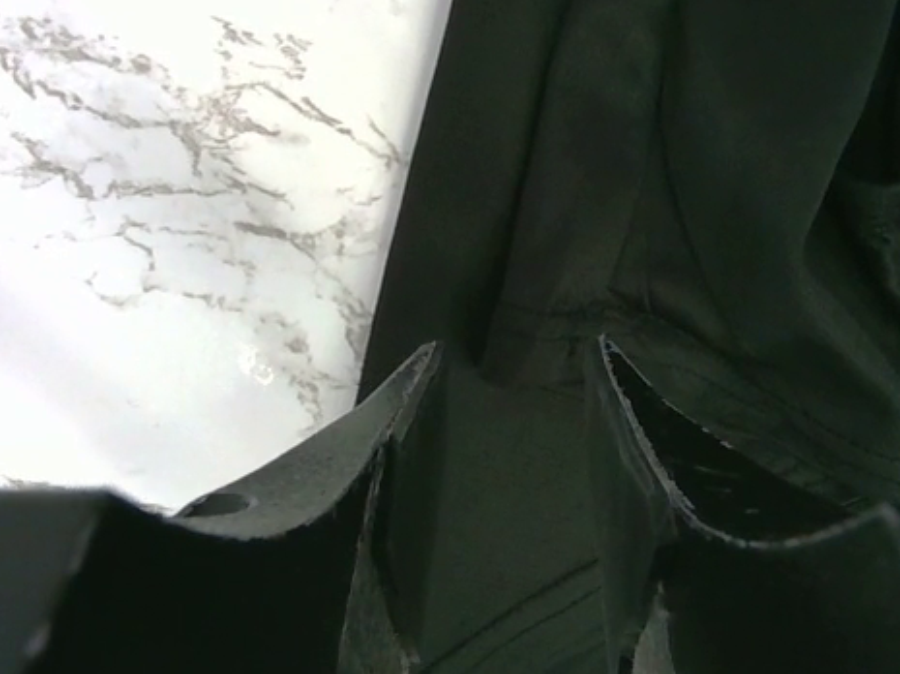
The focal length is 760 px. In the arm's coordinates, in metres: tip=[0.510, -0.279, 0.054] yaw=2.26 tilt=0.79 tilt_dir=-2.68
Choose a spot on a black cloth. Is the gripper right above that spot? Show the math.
Black cloth: at (775, 113)
Where the gripper would land: (486, 328)
Error right in the image ≈ 0.063 m
Error up in the image ≈ 0.049 m
Image right, in the arm's axes = (cos(yaw), sin(yaw)) = (cos(2.26), sin(2.26)) = (-0.636, 0.772)
Image up, in the arm's axes = (-sin(yaw), cos(yaw)) = (-0.772, -0.636)
Move = error right · image right + error up · image up = 0.063 · (-0.636, 0.772) + 0.049 · (-0.772, -0.636) = (-0.078, 0.017) m
Target = tip + move = (0.510, -0.279) + (-0.078, 0.017) = (0.432, -0.262) m
Distance to move = √((-0.078)² + 0.017²) = 0.080 m
Lined up (within 0.02 m)? 0.080 ≥ 0.02, so no
